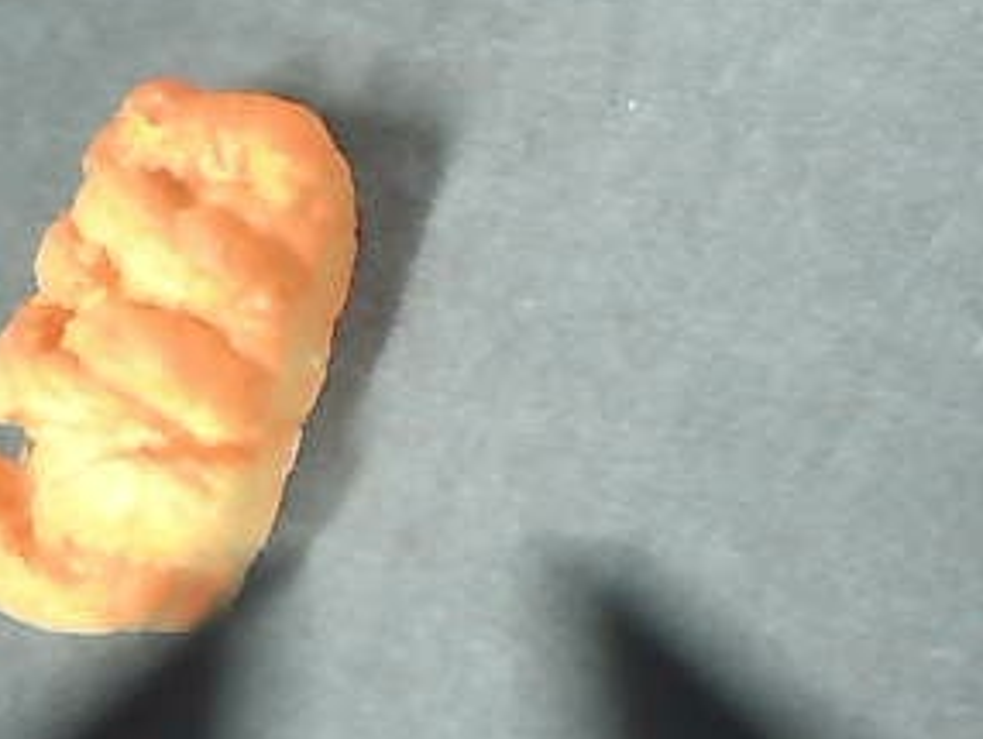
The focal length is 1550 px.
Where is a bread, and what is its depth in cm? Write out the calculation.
Pixel: (163, 362)
Edge pixels: (62, 631), (255, 94)
Size in the image = √((255 - 62)² + (631 - 94)²) = 571 px
True size ≈ 10.5 cm
Distance = focal length × true size / size in the image = 1550 × 10.5 / 571 = 28.5 cm
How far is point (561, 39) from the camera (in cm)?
32.2
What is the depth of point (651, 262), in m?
0.302
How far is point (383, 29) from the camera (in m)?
0.334
